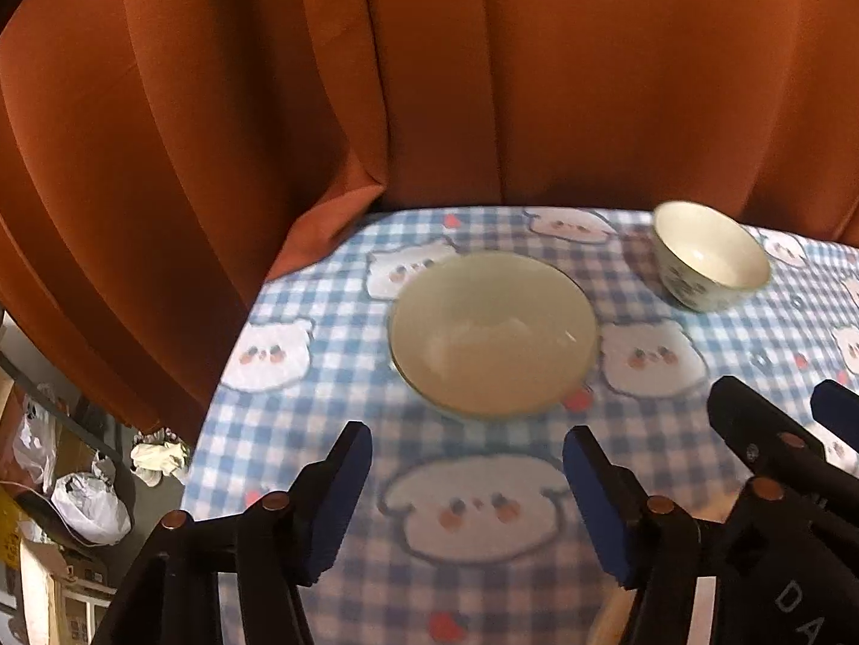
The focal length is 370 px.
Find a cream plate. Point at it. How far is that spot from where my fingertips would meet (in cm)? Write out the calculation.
Where the fingertips would meet: at (463, 429), depth ≈ 13.1 cm
Cream plate: at (492, 333), depth ≈ 26.4 cm
Ahead = object depth - fingertip depth = 26.4 - 13.1 = 13.3 cm
Right of the fingertips ≈ 2.0 cm
Down from the fingertips ≈ -3.4 cm
Distance = sqrt(ahead^2 + right^2 + down^2) = sqrt(13.3^2 + 2.0^2 + (-3.4)^2) = 13.9 cm
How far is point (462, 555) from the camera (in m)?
0.194
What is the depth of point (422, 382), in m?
0.207
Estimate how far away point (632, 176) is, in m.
0.367
